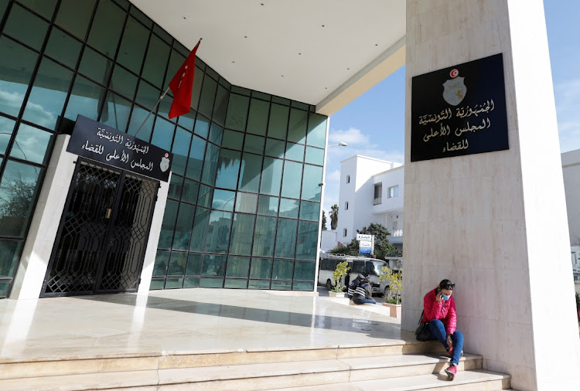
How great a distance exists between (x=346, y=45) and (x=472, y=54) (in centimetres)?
509

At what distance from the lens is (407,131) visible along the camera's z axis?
6.66 metres

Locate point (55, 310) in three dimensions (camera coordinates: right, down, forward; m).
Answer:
(-4.17, 2.04, 5.34)

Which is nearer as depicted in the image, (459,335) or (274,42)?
(459,335)

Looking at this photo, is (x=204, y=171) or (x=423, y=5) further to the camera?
(x=204, y=171)

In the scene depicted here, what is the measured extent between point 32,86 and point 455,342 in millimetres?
9529

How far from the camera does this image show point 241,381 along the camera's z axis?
3201 mm

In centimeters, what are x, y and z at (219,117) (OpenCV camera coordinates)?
(-288, -317, 1226)

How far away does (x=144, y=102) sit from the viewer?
9.16m

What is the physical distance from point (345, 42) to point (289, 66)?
2.38 m

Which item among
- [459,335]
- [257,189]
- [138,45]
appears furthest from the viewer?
[257,189]

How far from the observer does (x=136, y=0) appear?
8.79 meters

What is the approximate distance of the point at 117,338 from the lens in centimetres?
376

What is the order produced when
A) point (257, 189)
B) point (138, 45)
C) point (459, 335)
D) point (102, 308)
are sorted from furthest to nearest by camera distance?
point (257, 189) > point (138, 45) > point (102, 308) > point (459, 335)

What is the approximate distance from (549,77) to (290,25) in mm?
6918

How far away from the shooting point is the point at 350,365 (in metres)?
3.83

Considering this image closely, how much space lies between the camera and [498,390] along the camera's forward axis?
442cm

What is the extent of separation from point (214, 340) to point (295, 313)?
338 cm

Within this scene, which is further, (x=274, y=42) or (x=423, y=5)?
(x=274, y=42)

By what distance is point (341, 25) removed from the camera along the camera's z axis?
30.7ft

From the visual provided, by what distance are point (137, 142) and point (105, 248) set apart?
9.89ft

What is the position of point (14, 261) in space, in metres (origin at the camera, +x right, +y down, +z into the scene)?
(-5.76, 1.38, 6.29)

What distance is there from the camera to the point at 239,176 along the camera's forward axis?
12.6 m
